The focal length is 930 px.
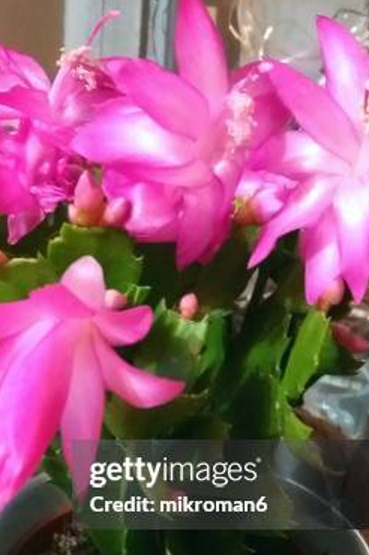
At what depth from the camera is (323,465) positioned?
20.7 inches

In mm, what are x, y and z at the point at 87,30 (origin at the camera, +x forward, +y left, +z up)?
(1594, 164, 417)

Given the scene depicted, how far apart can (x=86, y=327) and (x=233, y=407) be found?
0.52 feet

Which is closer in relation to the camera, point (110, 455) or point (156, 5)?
point (110, 455)

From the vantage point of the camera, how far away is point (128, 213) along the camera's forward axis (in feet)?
1.16

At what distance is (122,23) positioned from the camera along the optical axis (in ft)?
4.98

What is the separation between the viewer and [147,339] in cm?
37

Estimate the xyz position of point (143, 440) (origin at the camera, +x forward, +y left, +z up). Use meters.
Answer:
(0.39, 0.02, -0.07)

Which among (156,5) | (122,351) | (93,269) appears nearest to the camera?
(93,269)

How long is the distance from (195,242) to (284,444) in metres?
0.15

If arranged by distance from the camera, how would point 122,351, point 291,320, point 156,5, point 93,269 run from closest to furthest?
point 93,269 → point 122,351 → point 291,320 → point 156,5

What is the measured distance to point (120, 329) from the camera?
0.30 metres

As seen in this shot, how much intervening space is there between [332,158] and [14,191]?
0.13m

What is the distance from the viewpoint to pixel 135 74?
1.06 feet

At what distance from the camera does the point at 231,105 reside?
13.6 inches

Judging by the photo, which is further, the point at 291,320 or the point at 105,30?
the point at 105,30

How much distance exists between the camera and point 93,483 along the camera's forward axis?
1.40ft

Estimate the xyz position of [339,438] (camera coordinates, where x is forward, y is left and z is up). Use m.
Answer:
(0.63, -0.11, -0.11)

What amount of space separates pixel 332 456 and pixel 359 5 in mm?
890

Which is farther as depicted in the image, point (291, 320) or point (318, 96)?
point (291, 320)

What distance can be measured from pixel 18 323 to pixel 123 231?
0.08m

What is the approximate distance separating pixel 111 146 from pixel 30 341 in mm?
80

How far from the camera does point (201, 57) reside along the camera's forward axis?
1.13 ft
